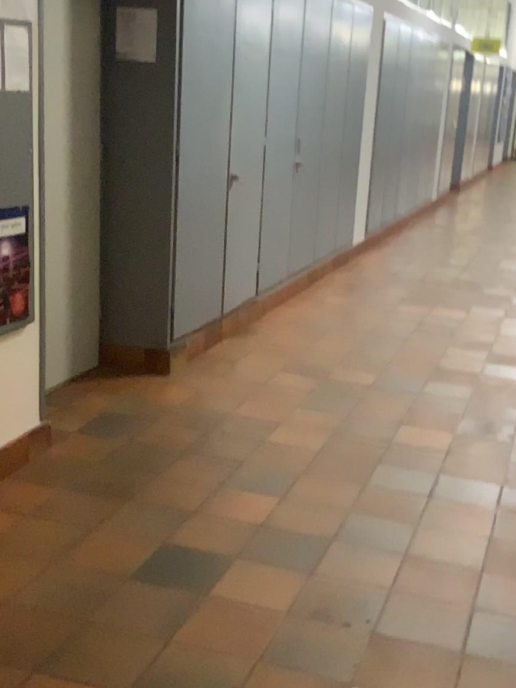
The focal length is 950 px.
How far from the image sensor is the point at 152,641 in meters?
2.59

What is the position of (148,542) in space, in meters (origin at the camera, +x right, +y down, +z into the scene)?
(-0.36, 0.65, 3.15)

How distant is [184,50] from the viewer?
4.61 meters

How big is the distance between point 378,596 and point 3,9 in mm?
2255

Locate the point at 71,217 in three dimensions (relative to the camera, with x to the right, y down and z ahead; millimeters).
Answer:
(-895, -609, 4621)

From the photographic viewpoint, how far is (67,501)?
3.40 m

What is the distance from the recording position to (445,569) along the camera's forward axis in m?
3.07

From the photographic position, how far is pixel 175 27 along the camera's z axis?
456 centimetres

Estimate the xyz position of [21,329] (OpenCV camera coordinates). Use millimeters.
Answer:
(-874, -52, 3583)

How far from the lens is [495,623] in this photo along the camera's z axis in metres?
2.76

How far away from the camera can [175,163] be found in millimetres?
4726

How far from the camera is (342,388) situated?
4.80 metres

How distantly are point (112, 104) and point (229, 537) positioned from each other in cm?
247

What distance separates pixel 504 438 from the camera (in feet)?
13.9
